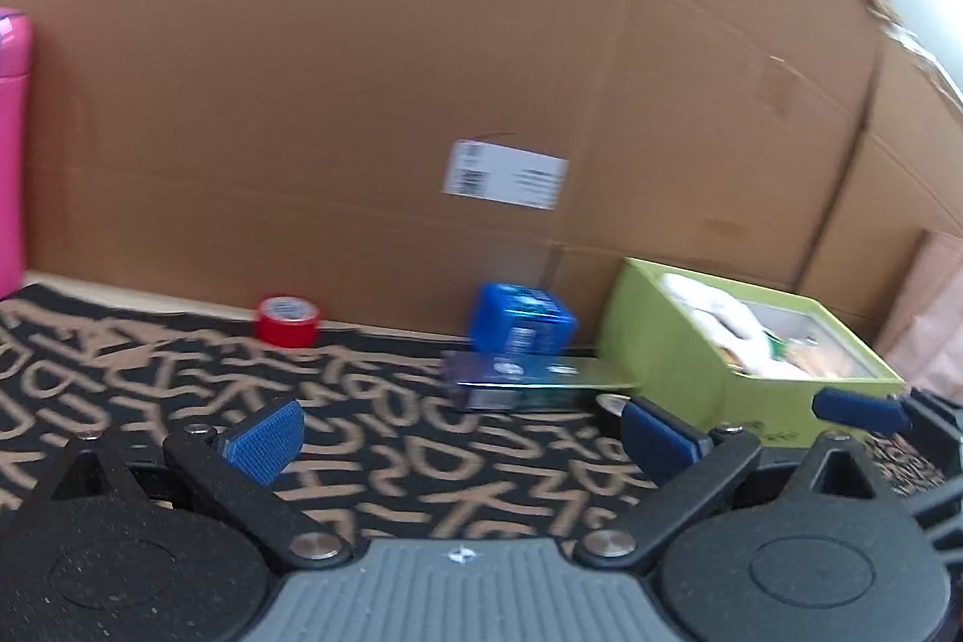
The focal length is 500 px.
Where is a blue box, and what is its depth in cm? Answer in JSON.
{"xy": [518, 320], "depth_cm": 34.2}
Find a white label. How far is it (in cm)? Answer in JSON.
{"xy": [488, 171], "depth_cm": 34.1}
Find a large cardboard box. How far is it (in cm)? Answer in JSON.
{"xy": [276, 23], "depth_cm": 26.3}
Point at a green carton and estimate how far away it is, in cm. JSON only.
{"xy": [648, 335], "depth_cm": 35.6}
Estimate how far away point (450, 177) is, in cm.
33.7
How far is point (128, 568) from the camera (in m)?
0.046
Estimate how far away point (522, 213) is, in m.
0.362
